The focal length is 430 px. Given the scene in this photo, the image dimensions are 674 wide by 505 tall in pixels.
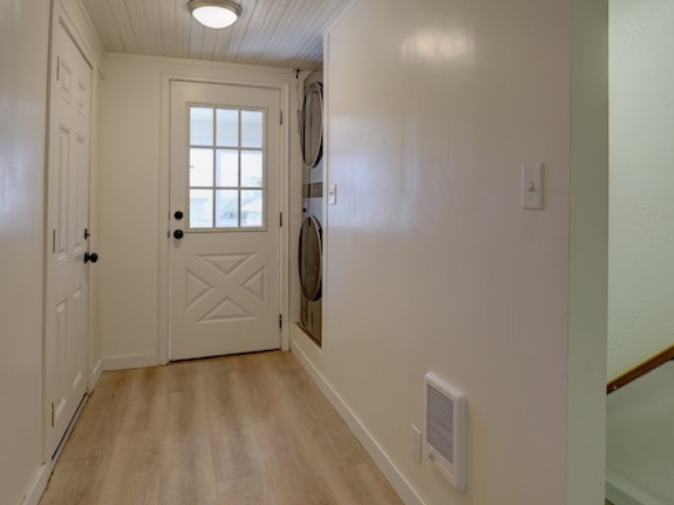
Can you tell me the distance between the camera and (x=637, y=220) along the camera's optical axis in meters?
2.07

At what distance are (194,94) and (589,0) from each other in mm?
2949

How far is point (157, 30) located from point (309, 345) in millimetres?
2381

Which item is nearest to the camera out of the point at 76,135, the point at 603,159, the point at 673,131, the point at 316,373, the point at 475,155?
the point at 603,159

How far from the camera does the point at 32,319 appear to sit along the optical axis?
170cm

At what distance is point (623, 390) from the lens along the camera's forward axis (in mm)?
2112

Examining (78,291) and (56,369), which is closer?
(56,369)

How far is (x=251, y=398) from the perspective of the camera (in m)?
2.78

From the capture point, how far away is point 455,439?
148cm

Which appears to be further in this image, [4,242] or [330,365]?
[330,365]

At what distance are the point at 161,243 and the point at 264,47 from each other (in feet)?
5.42

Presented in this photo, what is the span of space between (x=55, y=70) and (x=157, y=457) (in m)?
1.89

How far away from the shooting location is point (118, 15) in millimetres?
2520

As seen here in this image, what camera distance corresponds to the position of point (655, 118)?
1978 mm

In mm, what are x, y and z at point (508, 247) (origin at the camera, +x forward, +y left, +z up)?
(1264, -491, 14)

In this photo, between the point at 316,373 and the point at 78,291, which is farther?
the point at 316,373

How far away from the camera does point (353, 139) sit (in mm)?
2387

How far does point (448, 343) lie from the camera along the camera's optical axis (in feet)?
5.13

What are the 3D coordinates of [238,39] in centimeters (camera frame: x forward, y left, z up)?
(292, 67, 145)

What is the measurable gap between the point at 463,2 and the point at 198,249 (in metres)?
2.65

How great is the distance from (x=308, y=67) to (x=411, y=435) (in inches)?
114

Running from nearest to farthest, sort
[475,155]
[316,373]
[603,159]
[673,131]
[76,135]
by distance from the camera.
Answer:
[603,159] < [475,155] < [673,131] < [76,135] < [316,373]

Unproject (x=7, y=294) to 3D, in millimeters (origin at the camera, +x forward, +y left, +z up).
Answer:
(1443, 1118, -142)
